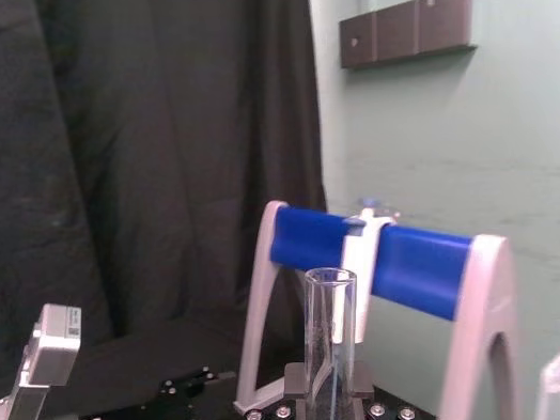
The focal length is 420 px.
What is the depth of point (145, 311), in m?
0.81
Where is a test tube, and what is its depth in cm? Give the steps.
Pixel: (331, 286)
Endpoints: (304, 365), (353, 366)
Apparent size = √((353 - 304)² + (366 - 365)²) = 49 px
Real size ≈ 1.7 cm
Depth = focal length × real size / apparent size = 420 × 1.7 / 49 = 14.6 cm
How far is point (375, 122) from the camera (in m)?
0.85
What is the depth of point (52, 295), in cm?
69.1
